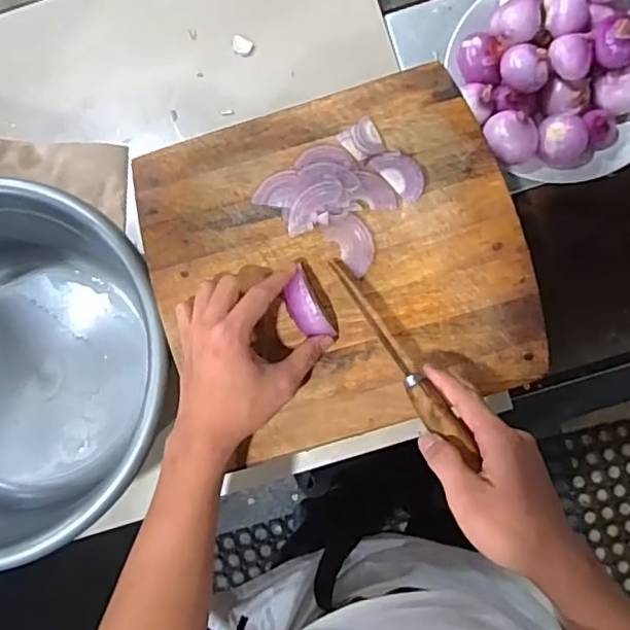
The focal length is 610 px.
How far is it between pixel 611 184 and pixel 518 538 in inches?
16.99

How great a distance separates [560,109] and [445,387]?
1.148 ft

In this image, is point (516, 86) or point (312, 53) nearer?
point (516, 86)

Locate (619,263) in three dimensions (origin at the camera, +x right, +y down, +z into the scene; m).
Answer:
(0.324, -0.055, 0.648)

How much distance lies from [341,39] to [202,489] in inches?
20.02

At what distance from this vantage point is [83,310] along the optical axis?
657mm

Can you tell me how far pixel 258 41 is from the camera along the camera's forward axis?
686 mm

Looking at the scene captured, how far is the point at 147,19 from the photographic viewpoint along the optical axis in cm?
69.1

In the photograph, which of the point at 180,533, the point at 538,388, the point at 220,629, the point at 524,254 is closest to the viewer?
the point at 180,533

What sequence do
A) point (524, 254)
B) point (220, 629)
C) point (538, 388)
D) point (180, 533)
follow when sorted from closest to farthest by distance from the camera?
point (180, 533), point (524, 254), point (220, 629), point (538, 388)

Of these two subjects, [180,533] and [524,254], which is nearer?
[180,533]

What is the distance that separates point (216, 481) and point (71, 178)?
414mm

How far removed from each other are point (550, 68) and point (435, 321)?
28.4cm

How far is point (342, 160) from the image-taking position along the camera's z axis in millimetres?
513

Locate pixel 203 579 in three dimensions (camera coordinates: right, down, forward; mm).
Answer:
(-79, 186, 428)

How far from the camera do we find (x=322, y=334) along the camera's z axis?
48.7 cm

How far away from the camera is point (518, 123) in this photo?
0.583m

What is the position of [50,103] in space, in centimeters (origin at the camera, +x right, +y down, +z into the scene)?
(-30.6, -24.5, 70.6)

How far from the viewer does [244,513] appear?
1.482m

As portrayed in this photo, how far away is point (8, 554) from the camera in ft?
1.641

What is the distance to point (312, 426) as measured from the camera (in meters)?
0.501

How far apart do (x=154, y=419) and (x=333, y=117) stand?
300 mm

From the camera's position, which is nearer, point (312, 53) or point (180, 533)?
point (180, 533)
